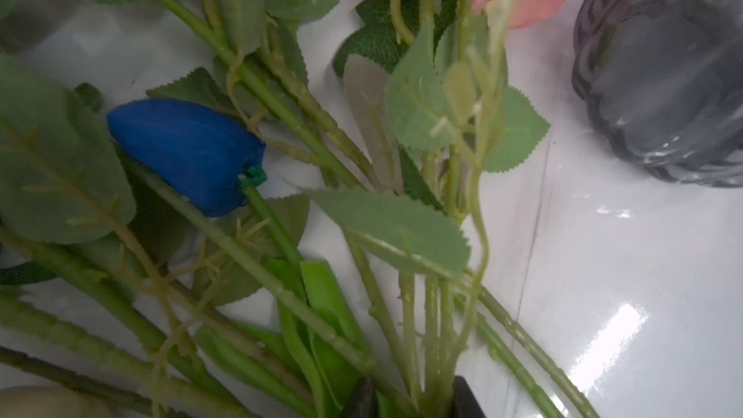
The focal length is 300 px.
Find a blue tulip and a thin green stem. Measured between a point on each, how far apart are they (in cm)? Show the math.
Blue tulip: pixel (189, 153), depth ≈ 9.0 cm
Thin green stem: pixel (434, 382), depth ≈ 8.8 cm
Offset across the image ≈ 9.7 cm
Depth offset = 9.0 - 8.8 = 0.2 cm
Straight-line distance = sqrt(offset across the image^2 + depth offset^2) = sqrt(9.7^2 + 0.2^2) = 9.7 cm
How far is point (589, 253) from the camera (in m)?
0.121
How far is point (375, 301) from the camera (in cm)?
11.0
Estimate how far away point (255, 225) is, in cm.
10.5
